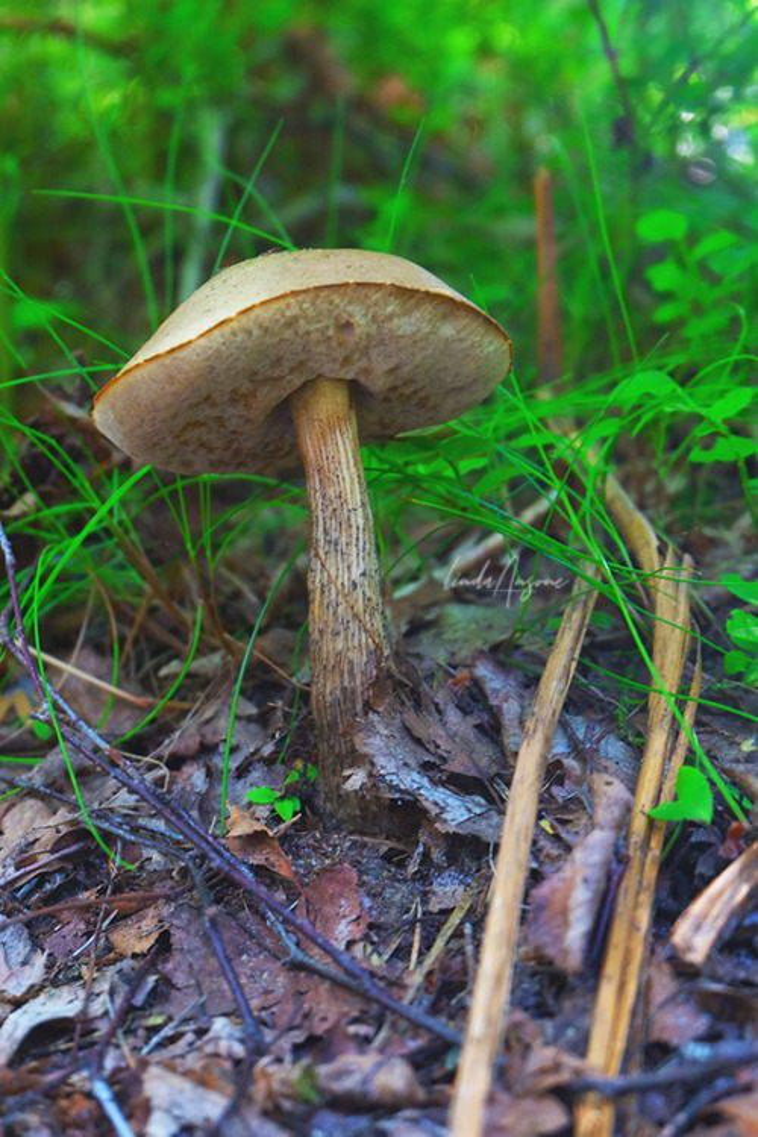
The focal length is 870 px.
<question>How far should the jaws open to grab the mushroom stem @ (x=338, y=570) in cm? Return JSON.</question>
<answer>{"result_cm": 1.7}</answer>
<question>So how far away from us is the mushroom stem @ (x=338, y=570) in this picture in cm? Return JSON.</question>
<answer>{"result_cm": 21.4}</answer>
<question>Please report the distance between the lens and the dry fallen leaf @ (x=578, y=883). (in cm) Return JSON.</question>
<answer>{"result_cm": 16.3}</answer>
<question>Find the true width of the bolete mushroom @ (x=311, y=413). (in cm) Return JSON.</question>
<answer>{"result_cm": 9.5}</answer>
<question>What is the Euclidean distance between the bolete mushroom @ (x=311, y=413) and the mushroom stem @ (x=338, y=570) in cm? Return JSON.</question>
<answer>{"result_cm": 3.9}</answer>
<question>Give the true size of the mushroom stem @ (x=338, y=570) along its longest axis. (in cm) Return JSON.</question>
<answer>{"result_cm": 9.9}</answer>
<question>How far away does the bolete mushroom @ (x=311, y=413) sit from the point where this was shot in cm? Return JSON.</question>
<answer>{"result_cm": 21.4}</answer>
